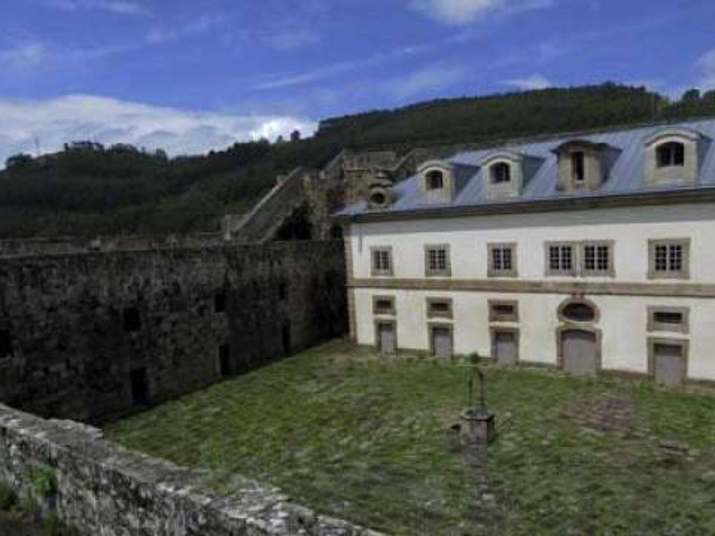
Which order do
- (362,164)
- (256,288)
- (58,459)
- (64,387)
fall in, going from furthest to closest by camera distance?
(362,164) > (256,288) > (64,387) > (58,459)

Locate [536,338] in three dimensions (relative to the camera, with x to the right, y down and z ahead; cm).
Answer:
(695, 273, 2134)

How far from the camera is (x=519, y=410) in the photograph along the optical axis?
55.3ft

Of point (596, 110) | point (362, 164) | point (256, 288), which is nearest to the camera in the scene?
point (256, 288)

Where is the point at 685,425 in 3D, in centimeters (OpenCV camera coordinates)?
(891, 427, 1444)

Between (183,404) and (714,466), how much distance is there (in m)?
16.8

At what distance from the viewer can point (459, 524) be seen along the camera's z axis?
10.5 meters

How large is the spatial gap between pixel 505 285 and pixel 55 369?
50.0ft

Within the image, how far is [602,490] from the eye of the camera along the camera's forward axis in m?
11.3

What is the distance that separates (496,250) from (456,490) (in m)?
11.9

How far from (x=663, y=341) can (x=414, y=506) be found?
1165 centimetres

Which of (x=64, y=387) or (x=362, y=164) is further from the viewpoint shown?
(x=362, y=164)

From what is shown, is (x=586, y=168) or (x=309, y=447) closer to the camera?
(x=309, y=447)

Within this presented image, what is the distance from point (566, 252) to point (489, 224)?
10.8 ft

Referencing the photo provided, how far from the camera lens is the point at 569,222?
20.0 meters

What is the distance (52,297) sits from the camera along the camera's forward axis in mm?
18736

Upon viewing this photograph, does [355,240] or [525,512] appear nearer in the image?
[525,512]

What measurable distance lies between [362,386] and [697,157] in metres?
14.1

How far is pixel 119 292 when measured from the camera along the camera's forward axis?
807 inches

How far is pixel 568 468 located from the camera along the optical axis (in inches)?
492

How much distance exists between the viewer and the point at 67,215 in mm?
69271

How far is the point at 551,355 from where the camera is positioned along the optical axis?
69.0 feet

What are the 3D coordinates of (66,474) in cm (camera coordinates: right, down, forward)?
(-301, 218, 660)
